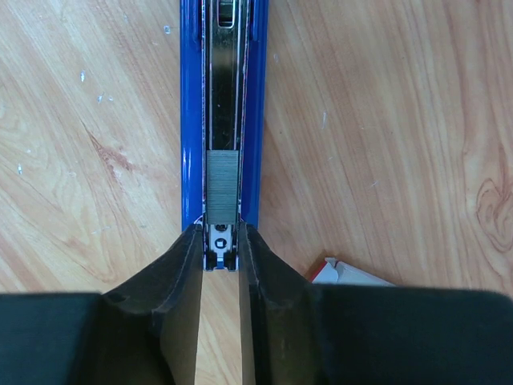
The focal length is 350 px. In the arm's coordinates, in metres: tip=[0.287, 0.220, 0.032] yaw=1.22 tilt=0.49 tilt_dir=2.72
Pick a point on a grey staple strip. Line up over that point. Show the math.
Grey staple strip: at (220, 158)
Where the gripper would land: (204, 232)
Offset right in the picture ≈ 0.007 m
Offset up in the picture ≈ 0.037 m
Picture right, in the arm's axes = (cos(yaw), sin(yaw)) = (cos(1.22), sin(1.22)) = (0.344, 0.939)
Picture up, in the arm's axes = (-sin(yaw), cos(yaw)) = (-0.939, 0.344)
Move = offset right × picture right + offset up × picture up = 0.007 × (0.344, 0.939) + 0.037 × (-0.939, 0.344) = (-0.032, 0.019) m
Target = tip + move = (0.287, 0.220) + (-0.032, 0.019) = (0.255, 0.239) m
Length of the move = √((-0.032)² + 0.019²) = 0.037 m
Lined up already (within 0.02 m)? 0.037 ≥ 0.02, so no
